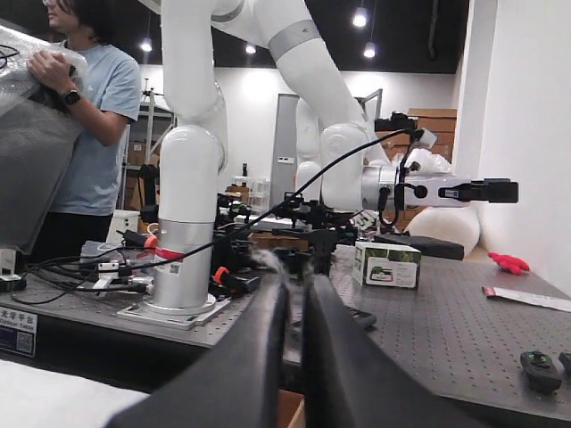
**Estimate depth: the surface at (x=185, y=249). Use m.**
0.735 meters

**Has the perforated table at pixel (x=446, y=331) got more than 1 meter of space between it and the camera? True or false?**
false

**Camera distance of the surface at (x=368, y=198)? Use m.**
0.742 meters

**Could you work out the distance between the surface at (x=533, y=325) and the perforated table at pixel (x=446, y=331)? Use m.**
0.226 meters

**From the camera's point of view, is the surface at (x=252, y=161) more than 2.6 meters away? True or false?**
true

**Camera-to-surface at (x=397, y=18) range? Use m.**
5.409 meters

